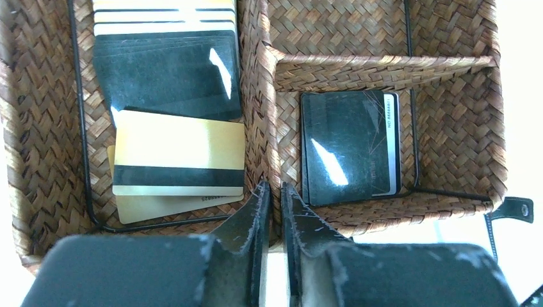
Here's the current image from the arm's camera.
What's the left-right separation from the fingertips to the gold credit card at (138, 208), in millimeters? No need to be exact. left by 94 mm
